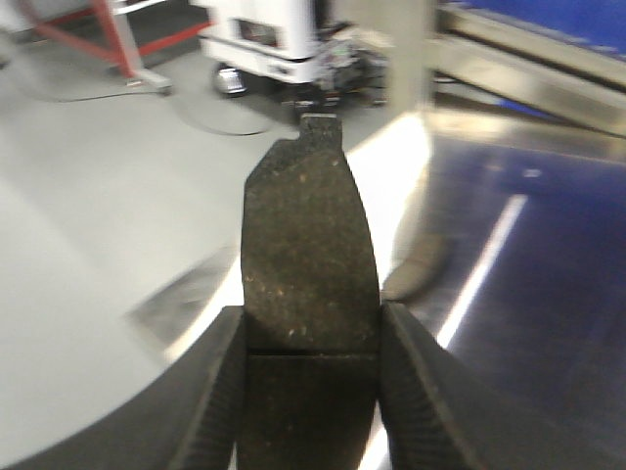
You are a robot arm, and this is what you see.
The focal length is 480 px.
the point at [91, 414] depth estimate	125.1 cm.
camera range to the point at [433, 406]	7.3 cm.
the point at [219, 382] distance from viewpoint	8.5 cm.
